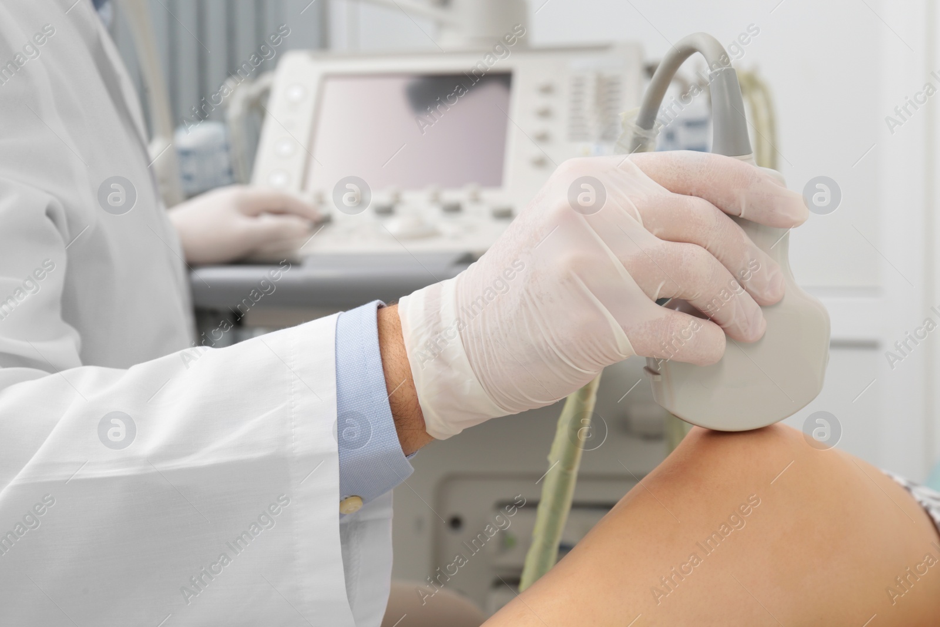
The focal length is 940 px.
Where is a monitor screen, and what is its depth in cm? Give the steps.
Location: (412, 131)
Opposite edges: (314, 134), (507, 123)
Apparent size = √((507 - 314)² + (134 - 123)²) = 193 px
True size ≈ 18.8 cm
Distance from the camera = focal length · true size / apparent size = 940 · 18.8 / 193 = 91.6 cm
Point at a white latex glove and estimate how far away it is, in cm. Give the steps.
Location: (599, 284)
Opposite edges: (413, 374), (791, 191)
Apparent size = √((791 - 413)² + (374 - 191)²) = 420 px
True size ≈ 18.6 cm
Distance from the camera = focal length · true size / apparent size = 940 · 18.6 / 420 = 41.6 cm
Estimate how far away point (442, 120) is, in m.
0.906
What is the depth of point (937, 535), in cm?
48.3
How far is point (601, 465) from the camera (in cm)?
78.8
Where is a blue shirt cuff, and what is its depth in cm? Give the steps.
Location: (365, 410)
Opposite edges: (355, 308), (372, 498)
Apparent size = √((372 - 355)² + (498 - 308)²) = 191 px
True size ≈ 8.6 cm
Distance from the camera = focal length · true size / apparent size = 940 · 8.6 / 191 = 42.3 cm
